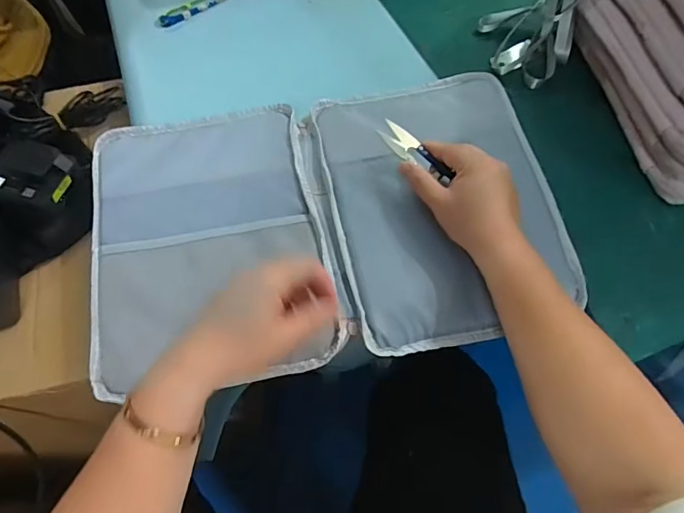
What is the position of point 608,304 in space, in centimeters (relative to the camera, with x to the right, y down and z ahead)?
(27.2, 4.9, 48.0)

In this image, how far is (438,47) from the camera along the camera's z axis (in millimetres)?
625

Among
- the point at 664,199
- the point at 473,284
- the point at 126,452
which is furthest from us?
the point at 664,199

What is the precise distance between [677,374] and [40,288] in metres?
1.375

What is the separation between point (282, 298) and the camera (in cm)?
33.6

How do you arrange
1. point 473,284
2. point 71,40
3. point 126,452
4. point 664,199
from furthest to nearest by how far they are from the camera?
point 71,40, point 664,199, point 473,284, point 126,452

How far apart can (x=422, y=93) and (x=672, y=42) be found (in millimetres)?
239

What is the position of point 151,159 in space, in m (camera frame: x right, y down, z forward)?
(-0.197, -0.100, 0.483)

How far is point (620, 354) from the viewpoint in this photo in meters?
0.332

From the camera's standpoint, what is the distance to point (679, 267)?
49.5 cm

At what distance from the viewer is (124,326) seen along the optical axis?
421mm

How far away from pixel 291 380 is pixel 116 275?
69.7 centimetres

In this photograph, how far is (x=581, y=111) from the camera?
0.540m

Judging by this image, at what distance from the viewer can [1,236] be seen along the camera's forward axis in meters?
0.473

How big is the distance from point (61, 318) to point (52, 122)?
0.243 meters

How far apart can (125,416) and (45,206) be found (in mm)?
304

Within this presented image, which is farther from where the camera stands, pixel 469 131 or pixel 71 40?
pixel 71 40

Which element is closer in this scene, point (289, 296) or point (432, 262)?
point (289, 296)

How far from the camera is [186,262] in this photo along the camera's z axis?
1.470ft

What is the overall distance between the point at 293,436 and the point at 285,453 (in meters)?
0.041

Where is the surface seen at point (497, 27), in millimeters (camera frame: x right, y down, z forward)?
(194, -287, 597)

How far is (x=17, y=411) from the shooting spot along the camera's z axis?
44.6 cm

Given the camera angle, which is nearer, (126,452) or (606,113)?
(126,452)
